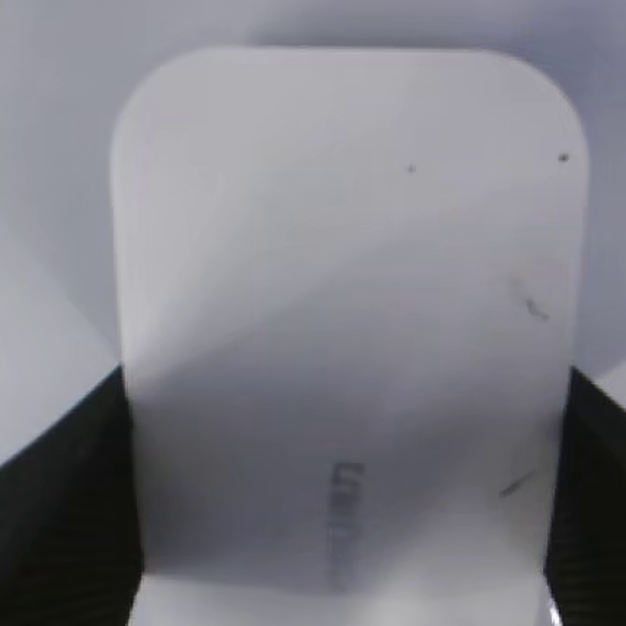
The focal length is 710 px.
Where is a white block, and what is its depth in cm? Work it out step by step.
Location: (347, 321)
Endpoints: (121, 337), (572, 337)
Span in pixels = 572 - 121 = 451 px
Physical span ≈ 6.2 cm
Depth = focal length * physical span / span in pixels = 710 * 6.2 / 451 = 9.8 cm
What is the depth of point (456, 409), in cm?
9.8
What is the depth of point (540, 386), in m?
0.098
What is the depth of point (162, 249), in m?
0.096
